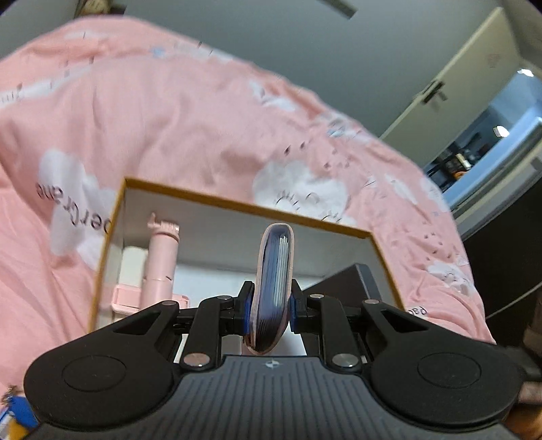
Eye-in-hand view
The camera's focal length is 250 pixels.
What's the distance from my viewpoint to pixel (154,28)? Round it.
58 cm
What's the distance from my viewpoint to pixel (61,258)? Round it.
19 cm
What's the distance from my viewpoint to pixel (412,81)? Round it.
152 cm
